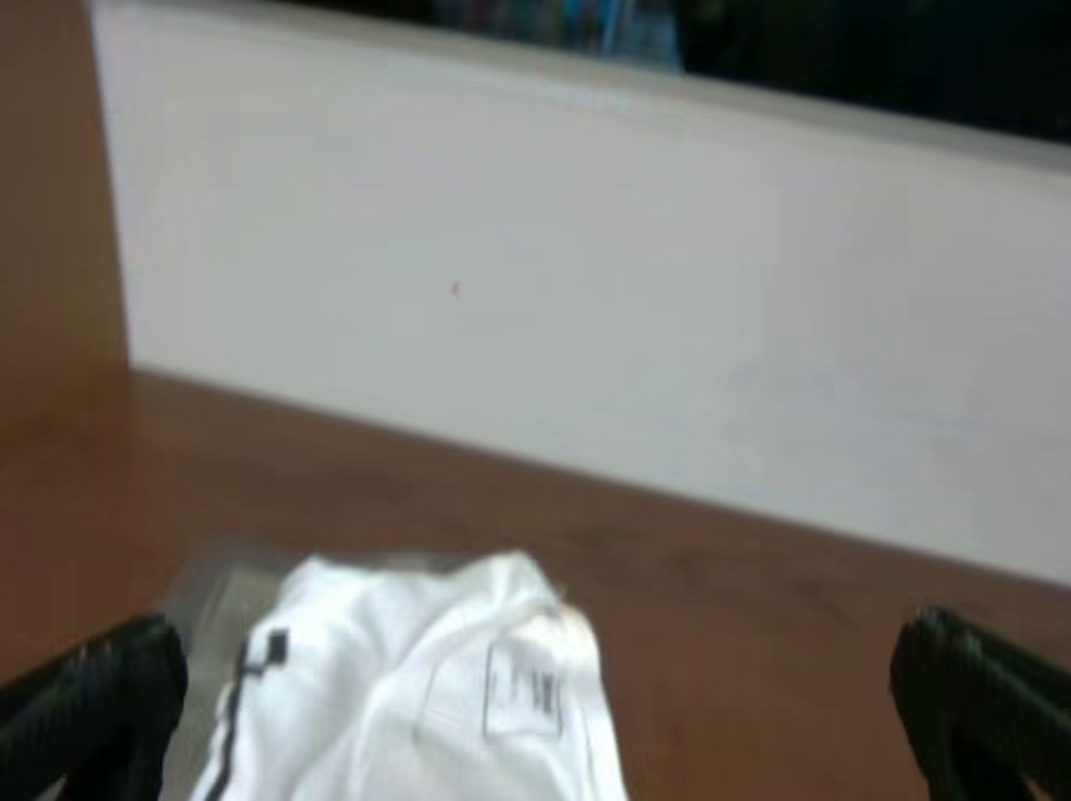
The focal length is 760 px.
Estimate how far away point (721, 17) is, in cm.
58.5
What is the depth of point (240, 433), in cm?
73.3
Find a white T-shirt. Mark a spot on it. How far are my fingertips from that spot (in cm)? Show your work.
Where the fingertips would meet: at (533, 650), depth ≈ 9.5 cm
White T-shirt: at (414, 693), depth ≈ 39.7 cm
Forward = object depth − fingertip depth = 39.7 − 9.5 = 30.2 cm
Right of the fingertips ≈ -6.6 cm
Down from the fingertips ≈ 13.0 cm
Distance = √(forward² + right² + down²) = √(30.2² + (-6.6)² + 13.0²) = 33.5 cm
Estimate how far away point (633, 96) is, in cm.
60.0
